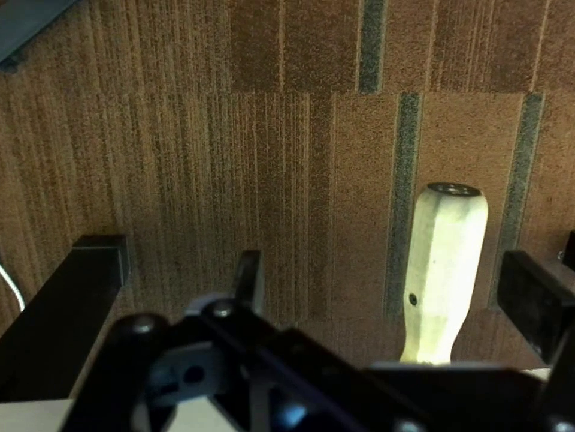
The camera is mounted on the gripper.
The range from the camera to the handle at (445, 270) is twenty-one centimetres.
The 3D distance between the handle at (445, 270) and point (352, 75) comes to eighty-one centimetres.
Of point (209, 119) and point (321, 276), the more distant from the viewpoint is point (321, 276).
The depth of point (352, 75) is ninety-five centimetres.
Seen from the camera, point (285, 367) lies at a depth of nine centimetres.
